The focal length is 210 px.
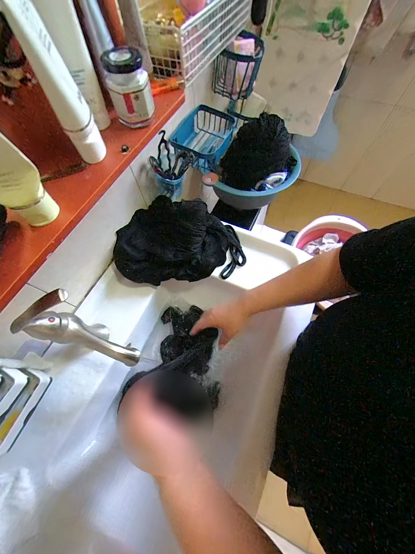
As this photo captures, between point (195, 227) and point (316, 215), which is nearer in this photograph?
point (195, 227)

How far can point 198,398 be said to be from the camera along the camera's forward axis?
53.0cm

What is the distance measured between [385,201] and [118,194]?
1952mm

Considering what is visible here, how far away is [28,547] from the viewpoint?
324 millimetres

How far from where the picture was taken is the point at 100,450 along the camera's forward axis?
1.434ft

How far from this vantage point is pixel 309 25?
2.033ft

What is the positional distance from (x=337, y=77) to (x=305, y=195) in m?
0.946

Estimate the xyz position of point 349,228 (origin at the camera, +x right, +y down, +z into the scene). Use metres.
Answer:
(0.574, -0.198, 0.868)

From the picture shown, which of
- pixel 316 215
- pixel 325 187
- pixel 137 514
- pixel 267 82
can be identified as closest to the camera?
pixel 137 514

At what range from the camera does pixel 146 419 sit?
0.872 feet

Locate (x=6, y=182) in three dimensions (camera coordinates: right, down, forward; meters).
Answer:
(-0.191, -0.090, 0.204)

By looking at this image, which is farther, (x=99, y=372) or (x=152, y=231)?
(x=152, y=231)

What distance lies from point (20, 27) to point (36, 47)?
0.013 m

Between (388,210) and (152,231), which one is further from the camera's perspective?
(388,210)

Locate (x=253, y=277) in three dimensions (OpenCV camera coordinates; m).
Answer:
(0.122, 0.002, 0.563)

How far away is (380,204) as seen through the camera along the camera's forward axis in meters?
1.647

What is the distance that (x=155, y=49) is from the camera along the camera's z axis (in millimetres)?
334

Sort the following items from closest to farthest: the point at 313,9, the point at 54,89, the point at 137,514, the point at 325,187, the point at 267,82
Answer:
the point at 54,89
the point at 137,514
the point at 313,9
the point at 267,82
the point at 325,187

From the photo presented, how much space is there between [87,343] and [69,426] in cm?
19.1

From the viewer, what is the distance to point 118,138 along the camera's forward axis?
303mm

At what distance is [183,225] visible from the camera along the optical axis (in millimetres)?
519

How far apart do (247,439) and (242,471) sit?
4.9cm

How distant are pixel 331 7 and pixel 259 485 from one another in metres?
1.074
